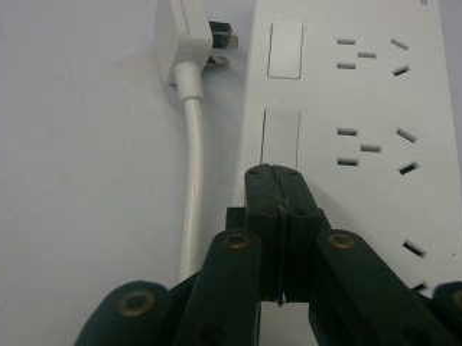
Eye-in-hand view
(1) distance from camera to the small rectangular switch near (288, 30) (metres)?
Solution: ~0.140 m
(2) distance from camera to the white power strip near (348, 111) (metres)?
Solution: ~0.127 m
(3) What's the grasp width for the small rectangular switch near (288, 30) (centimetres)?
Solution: ~1.3 cm
